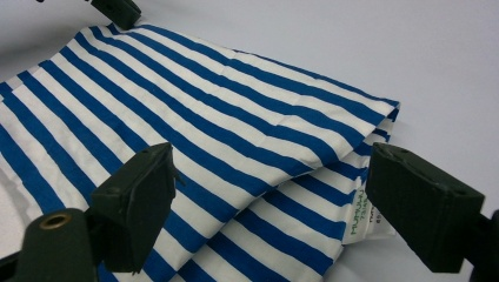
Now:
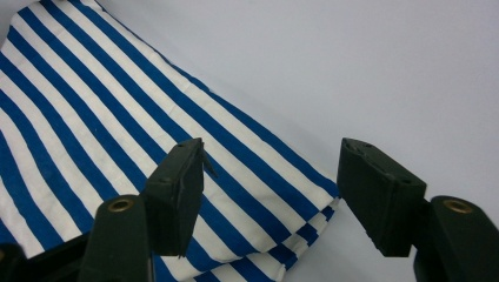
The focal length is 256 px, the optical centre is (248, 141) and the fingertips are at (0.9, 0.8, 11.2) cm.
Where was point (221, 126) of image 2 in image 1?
[275, 74]
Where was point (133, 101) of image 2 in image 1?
[184, 69]
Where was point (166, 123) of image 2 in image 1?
[219, 81]
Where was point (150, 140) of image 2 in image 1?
[206, 94]
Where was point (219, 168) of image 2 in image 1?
[280, 103]
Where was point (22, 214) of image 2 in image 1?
[95, 155]
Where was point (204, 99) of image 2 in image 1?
[253, 59]
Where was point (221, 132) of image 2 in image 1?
[275, 78]
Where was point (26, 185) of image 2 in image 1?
[94, 133]
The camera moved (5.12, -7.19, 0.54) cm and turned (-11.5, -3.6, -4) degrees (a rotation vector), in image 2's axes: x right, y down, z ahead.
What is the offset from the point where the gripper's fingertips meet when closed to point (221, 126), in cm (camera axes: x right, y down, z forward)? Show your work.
In image 1: (275, 74)
Lens distortion: small
Corrected for the turn = (275, 74) rotated by (11.5, 3.6, 4) degrees = (301, 17)
Parallax in y = 17 - 126 = -109 px
Pixels from centre = 17 - 141 = -124 px
Depth = (focal length * move down - pixels from centre * move ahead) / parallax = (256 * (-7.19) - (-124) * 0.54) / (-109) = (-1840.64 - (-66.96)) / (-109) = -1773.68 / (-109) = 16.3 cm
Right of the camera = (x - centre x) * depth / focal length = (221 - 248) * 16.3 / 256 = -1.7 cm
Down from the camera = (y - centre y) * depth / focal length = (126 - 141) * 16.3 / 256 = -1.0 cm
From the fingertips = (right, down, depth) - fingertips = (-1.7, -1.0, 16.3) - (0.9, 0.8, 11.2) = (-2.6, -1.8, 5.1) cm
If I closed now, would that point be between the fingertips? no
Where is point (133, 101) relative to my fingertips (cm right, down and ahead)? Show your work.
In image 1: (184, 69)
Lens distortion: small
Corrected for the turn = (184, 69) rotated by (11.5, 3.6, 4) degrees = (204, 7)
Parallax in y = 7 - 101 = -94 px
Pixels from centre = 7 - 141 = -134 px
Depth = (focal length * move down - pixels from centre * move ahead) / parallax = (256 * (-7.19) - (-134) * 0.54) / (-94) = (-1840.64 - (-72.36)) / (-94) = -1768.28 / (-94) = 18.8 cm
Right of the camera = (x - centre x) * depth / focal length = (133 - 248) * 18.8 / 256 = -8.4 cm
Down from the camera = (y - centre y) * depth / focal length = (101 - 141) * 18.8 / 256 = -2.9 cm
From the fingertips = (right, down, depth) - fingertips = (-8.4, -2.9, 18.8) - (0.9, 0.8, 11.2) = (-9.3, -3.7, 7.6) cm
If I closed now, would that point be between the fingertips? no
